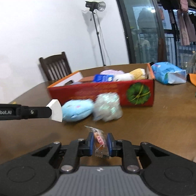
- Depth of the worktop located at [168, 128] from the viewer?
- 7.1 inches
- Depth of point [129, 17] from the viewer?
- 60.2 inches
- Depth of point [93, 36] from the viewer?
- 70.8 inches
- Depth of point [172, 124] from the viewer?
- 7.2 inches
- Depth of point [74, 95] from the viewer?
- 12.7 inches
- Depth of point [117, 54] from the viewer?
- 70.8 inches
